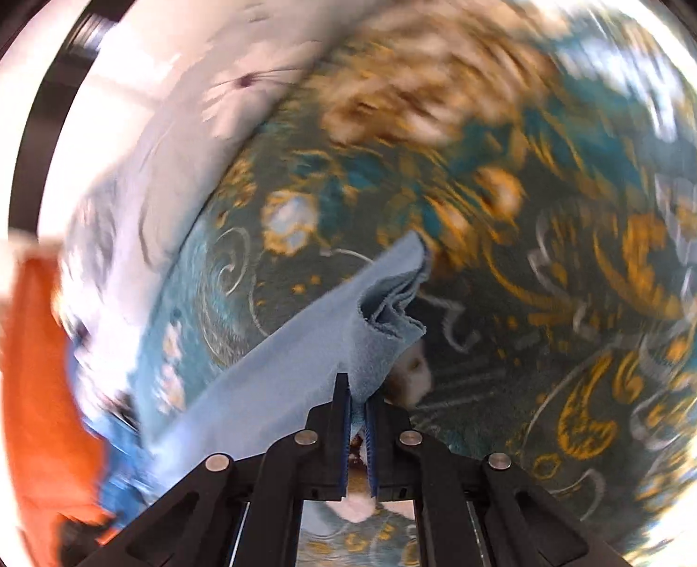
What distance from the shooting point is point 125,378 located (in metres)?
0.55

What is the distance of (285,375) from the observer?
223 mm

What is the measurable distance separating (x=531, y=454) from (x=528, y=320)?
8.4cm

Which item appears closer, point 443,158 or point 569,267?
point 569,267

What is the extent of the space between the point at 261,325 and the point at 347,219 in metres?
0.14

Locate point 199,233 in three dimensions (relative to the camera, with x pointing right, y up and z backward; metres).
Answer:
(-0.240, 0.085, -0.418)

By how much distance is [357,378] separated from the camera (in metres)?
0.11

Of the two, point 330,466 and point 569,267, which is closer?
point 330,466

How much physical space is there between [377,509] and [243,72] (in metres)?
0.56

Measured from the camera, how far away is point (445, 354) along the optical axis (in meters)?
0.17

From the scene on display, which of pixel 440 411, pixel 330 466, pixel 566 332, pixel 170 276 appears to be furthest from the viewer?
pixel 170 276

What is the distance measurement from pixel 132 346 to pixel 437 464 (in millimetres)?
688

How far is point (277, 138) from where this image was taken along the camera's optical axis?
0.34 metres

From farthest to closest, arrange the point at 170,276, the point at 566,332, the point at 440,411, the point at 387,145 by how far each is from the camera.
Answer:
the point at 170,276
the point at 387,145
the point at 440,411
the point at 566,332

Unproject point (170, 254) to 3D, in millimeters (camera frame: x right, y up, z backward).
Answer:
(-299, 55, -417)

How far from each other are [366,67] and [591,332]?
33.9 centimetres

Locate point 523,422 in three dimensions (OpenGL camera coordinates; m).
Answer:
(0.105, -0.081, -0.134)

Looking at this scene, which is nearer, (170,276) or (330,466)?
(330,466)

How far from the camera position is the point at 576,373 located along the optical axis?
0.397ft

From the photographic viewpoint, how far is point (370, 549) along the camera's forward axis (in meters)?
0.17

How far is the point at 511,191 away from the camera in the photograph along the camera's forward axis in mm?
162

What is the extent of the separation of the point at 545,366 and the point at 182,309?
1.616 ft

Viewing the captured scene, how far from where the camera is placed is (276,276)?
0.28 m
